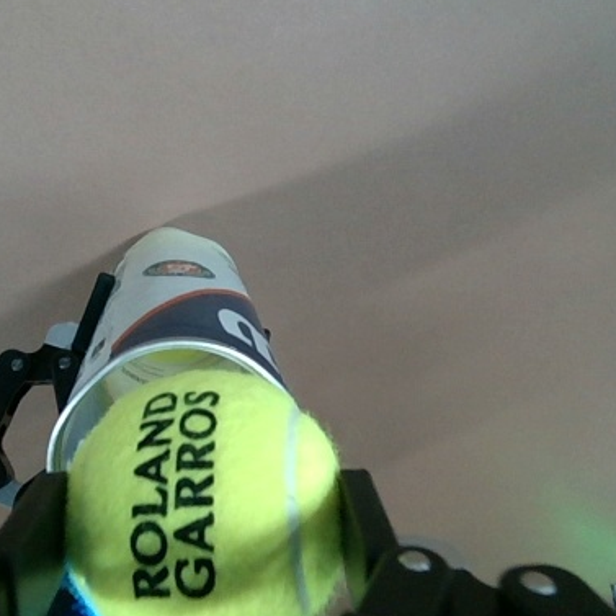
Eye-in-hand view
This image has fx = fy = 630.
(1) What is the remaining forward travel for the fingers to reach the can?
1) 3 cm 2) 5 cm 3) 1 cm 4) 2 cm
Solution: 2
(2) How much left-right adjustment before the fingers are lined up with the can? A rough figure will do.
Solution: 1 cm to the left
(3) How much distance separates the camera from the yellow-green tennis ball seen at (203, 505)?
1) 2 cm 2) 13 cm 3) 4 cm 4) 7 cm
Solution: 2
(4) by how far is the can above or below the gripper axis in the wrist cam image
1) 4 cm up 2) 4 cm down
Solution: 1
